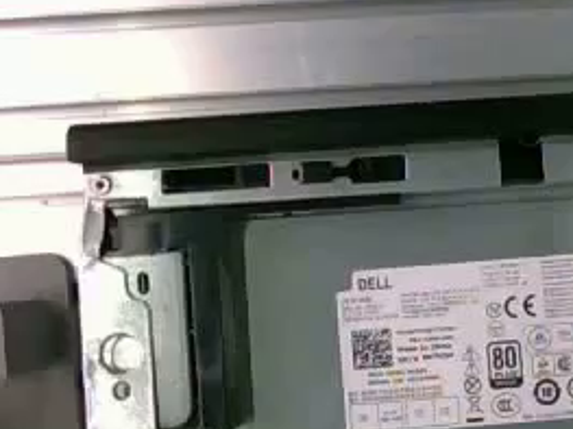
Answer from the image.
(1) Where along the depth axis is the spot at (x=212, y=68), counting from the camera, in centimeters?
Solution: Estimated at 39.6 cm.
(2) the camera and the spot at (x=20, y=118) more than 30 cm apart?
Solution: Yes.
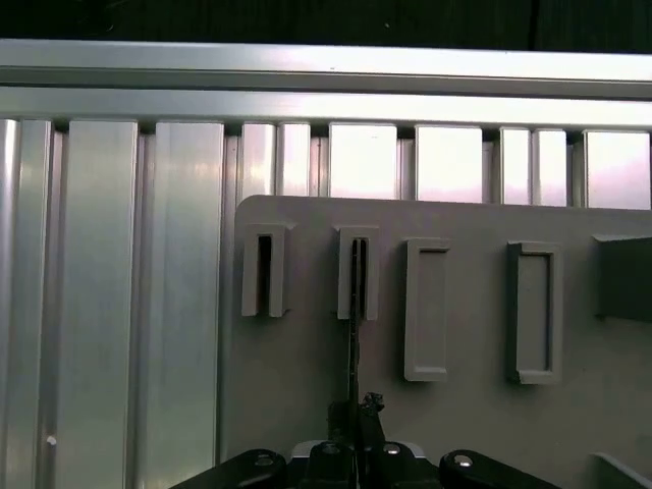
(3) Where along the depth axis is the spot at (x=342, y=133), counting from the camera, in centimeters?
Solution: Estimated at 18.4 cm.
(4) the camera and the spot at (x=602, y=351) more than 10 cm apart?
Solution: Yes.
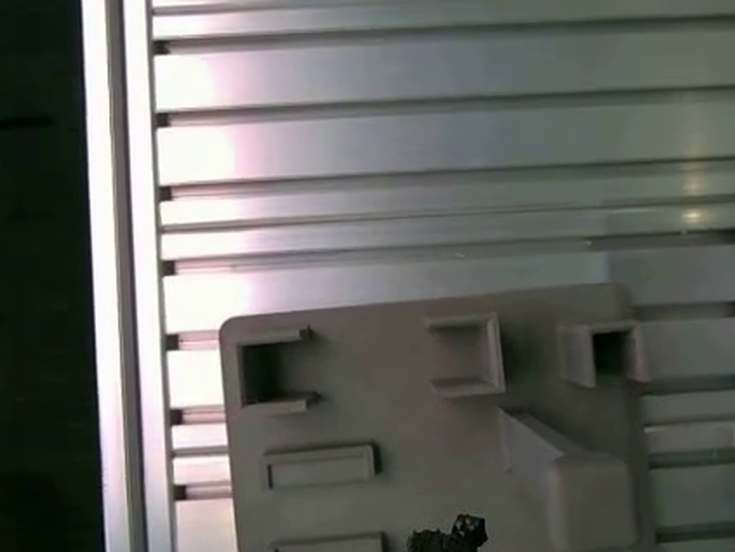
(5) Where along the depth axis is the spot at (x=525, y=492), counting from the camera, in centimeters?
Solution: Estimated at 35.3 cm.
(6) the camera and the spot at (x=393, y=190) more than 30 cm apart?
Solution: Yes.
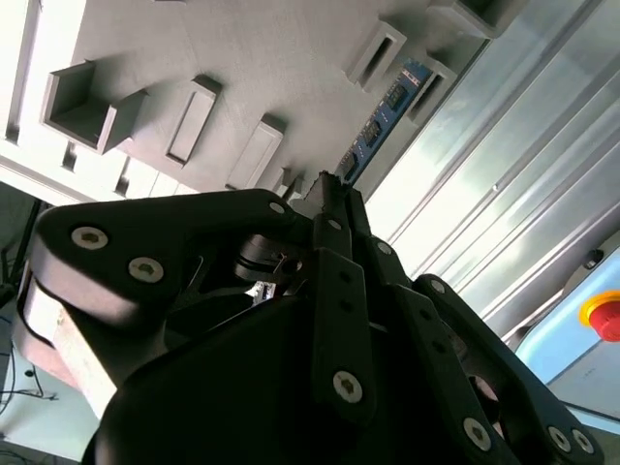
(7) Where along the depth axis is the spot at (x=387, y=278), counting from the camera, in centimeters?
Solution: Estimated at 11.5 cm.
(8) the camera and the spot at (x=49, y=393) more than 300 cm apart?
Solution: No.
